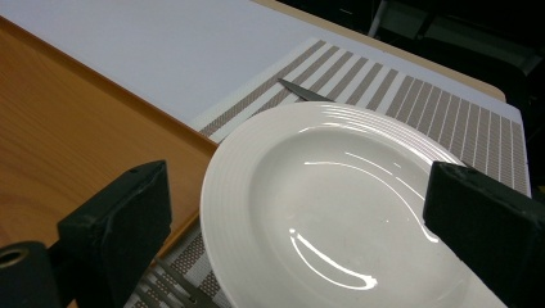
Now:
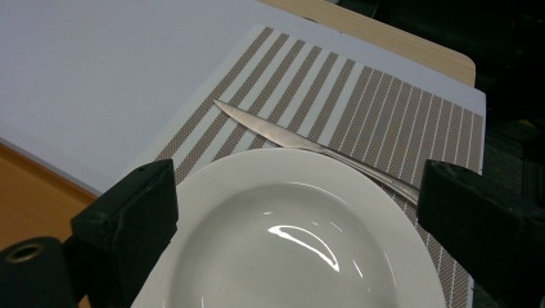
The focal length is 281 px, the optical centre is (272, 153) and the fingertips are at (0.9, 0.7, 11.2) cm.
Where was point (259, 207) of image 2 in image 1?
[317, 147]
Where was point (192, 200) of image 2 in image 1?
[255, 137]
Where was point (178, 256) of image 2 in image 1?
[250, 179]
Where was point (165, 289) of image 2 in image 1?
[243, 203]
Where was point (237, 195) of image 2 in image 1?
[296, 137]
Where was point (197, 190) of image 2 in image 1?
[259, 129]
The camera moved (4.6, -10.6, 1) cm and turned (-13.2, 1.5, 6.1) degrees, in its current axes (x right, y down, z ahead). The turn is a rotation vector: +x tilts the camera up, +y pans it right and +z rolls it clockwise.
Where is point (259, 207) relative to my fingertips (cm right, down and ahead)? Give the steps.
In image 1: (317, 147)
Lens distortion: small
With the camera's turn undone = (317, 147) rotated by (13.2, -1.5, -6.1) degrees = (306, 76)
Parallax in y = 76 - 207 = -131 px
Pixels from centre = 76 - 153 = -77 px
Depth = (focal length × move down - pixels from centre × move ahead) / parallax = (281 × (-10.6) - (-77) × 1) / (-131) = (-2978.6 - (-77)) / (-131) = -2901.6 / (-131) = 22.1 cm
Right of the camera = (x - centre x) × depth / focal length = (259 - 272) × 22.1 / 281 = -1.0 cm
Down from the camera = (y - centre y) × depth / focal length = (207 - 153) × 22.1 / 281 = 4.2 cm
From the fingertips = (right, down, depth) - fingertips = (-1.0, 4.2, 22.1) - (0.9, 0.7, 11.2) = (-1.9, 3.5, 10.9) cm
If I closed now, would that point be between the fingertips? no
